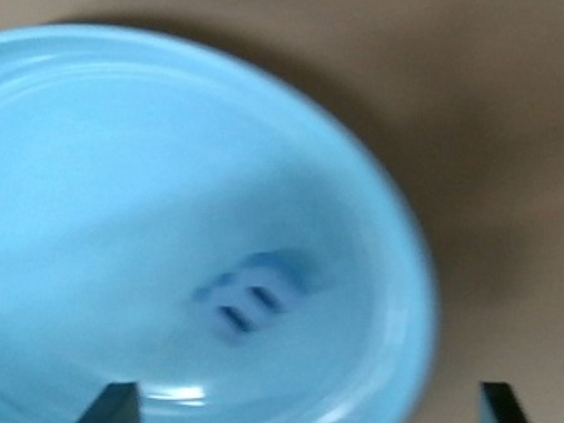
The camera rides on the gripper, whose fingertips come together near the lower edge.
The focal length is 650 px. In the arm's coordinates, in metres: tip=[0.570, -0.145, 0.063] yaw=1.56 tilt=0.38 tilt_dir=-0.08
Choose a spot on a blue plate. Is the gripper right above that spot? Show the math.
Blue plate: at (64, 210)
Where the gripper would land: (324, 266)
Gap right in the picture ~ -0.085 m
Gap up in the picture ~ 0.020 m
Picture right, in the arm's axes = (cos(yaw), sin(yaw)) = (cos(1.56), sin(1.56)) = (0.011, 1.000)
Picture up, in the arm's axes = (-sin(yaw), cos(yaw)) = (-1.000, 0.011)
Move = gap right * picture right + gap up * picture up = -0.085 * (0.011, 1.000) + 0.020 * (-1.000, 0.011) = (-0.021, -0.085) m
Goal = tip + move = (0.570, -0.145) + (-0.021, -0.085) = (0.549, -0.230) m
Distance to move = sqrt((-0.021)**2 + (-0.085)**2) = 0.088 m
Lined up (within 0.02 m)? 0.088 >= 0.02, so no
